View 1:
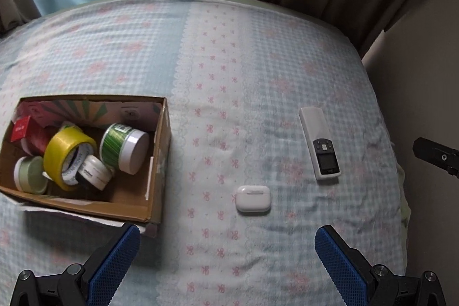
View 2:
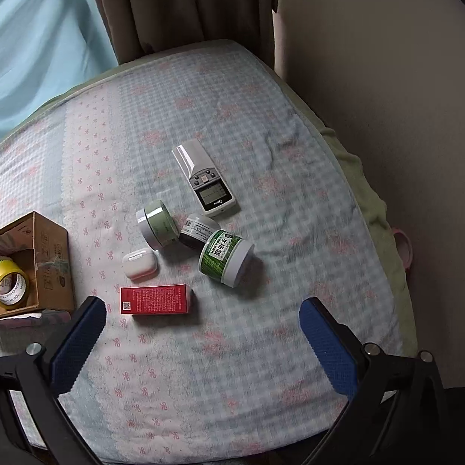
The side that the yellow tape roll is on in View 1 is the left.
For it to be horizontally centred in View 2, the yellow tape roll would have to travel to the right.
